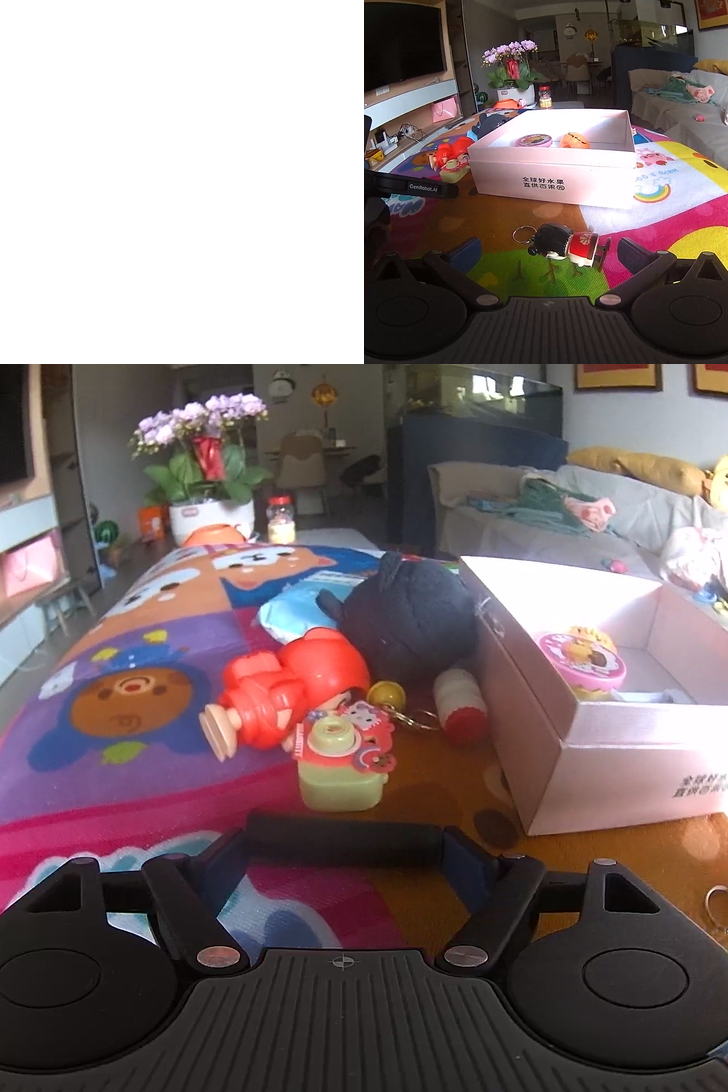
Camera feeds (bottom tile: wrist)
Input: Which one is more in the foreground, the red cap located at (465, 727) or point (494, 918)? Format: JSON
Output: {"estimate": "point (494, 918)"}
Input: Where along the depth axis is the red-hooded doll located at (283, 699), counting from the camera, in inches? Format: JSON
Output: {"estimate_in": 7.4}
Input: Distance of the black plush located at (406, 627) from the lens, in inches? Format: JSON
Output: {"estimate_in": 8.5}
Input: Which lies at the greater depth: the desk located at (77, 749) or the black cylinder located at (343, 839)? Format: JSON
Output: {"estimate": "desk"}
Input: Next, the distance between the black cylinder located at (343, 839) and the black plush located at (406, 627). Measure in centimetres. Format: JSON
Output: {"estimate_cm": 12.1}
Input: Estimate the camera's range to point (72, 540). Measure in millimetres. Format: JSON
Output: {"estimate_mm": 1932}
